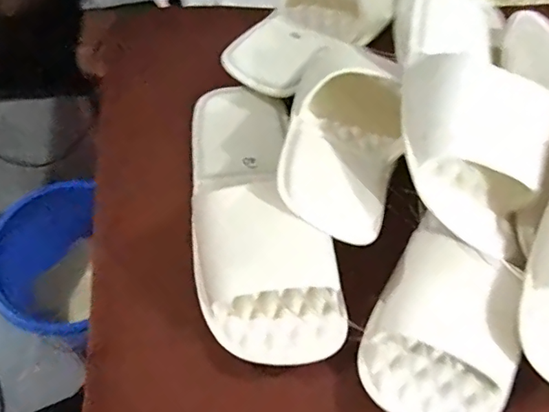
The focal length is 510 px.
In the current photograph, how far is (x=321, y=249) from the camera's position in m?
0.35

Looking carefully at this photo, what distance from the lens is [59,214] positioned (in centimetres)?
96.0

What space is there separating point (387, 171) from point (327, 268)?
9.3 cm

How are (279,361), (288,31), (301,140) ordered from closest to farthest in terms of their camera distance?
(279,361), (301,140), (288,31)

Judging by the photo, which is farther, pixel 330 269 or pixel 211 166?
pixel 211 166

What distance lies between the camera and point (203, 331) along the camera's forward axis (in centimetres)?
34.0

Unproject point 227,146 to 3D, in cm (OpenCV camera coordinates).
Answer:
(-3.8, -4.8, 40.9)

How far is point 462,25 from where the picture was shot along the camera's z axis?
40.3cm

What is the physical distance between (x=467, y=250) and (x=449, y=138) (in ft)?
0.24

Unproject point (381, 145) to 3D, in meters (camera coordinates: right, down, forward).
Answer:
(0.083, -0.047, 0.397)

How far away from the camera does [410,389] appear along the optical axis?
0.33 m

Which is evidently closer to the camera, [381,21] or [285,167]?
[285,167]

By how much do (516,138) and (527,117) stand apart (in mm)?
19

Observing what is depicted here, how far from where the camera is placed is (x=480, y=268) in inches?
12.95

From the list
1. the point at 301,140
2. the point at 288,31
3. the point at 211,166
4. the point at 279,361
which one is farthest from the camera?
the point at 288,31

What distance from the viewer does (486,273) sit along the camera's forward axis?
0.33 m

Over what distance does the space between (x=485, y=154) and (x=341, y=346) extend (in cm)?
15.6

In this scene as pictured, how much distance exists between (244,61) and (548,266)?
28.1cm

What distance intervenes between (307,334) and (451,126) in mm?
164

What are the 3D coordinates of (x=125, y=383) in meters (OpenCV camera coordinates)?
(-0.099, 0.118, 0.332)

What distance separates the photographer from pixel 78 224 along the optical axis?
988 millimetres

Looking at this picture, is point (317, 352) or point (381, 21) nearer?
point (317, 352)

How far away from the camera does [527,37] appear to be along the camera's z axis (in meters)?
0.43
